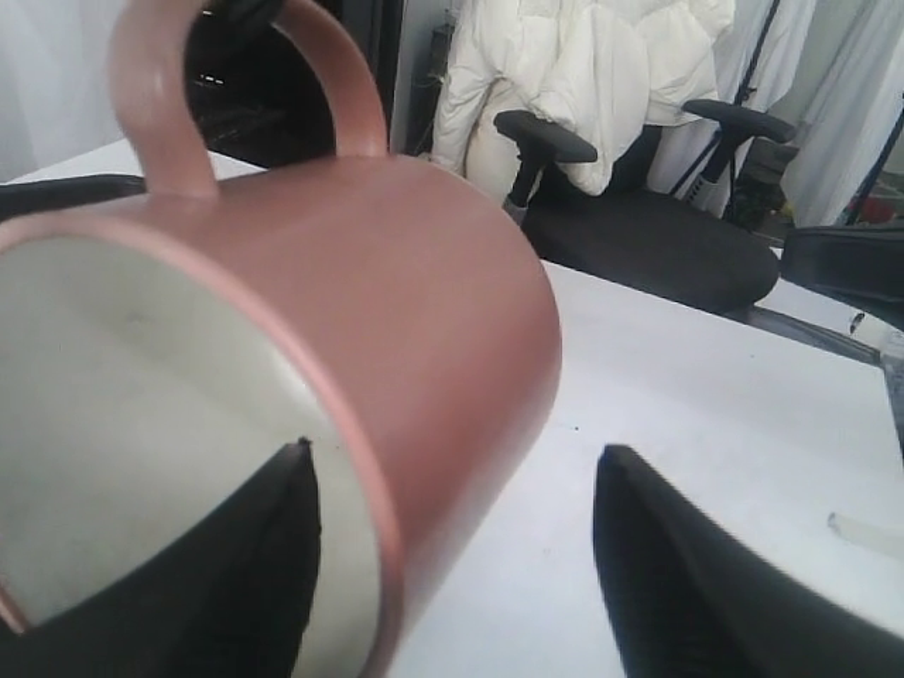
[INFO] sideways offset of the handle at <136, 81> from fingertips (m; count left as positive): 0.052
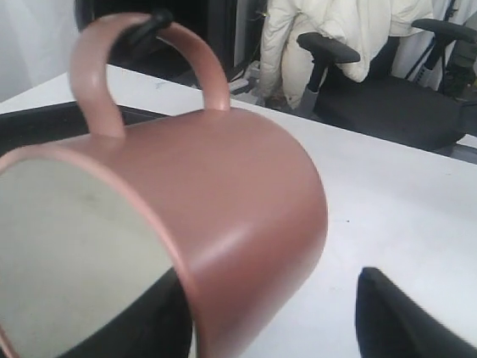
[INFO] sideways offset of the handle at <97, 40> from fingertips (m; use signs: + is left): 0.048
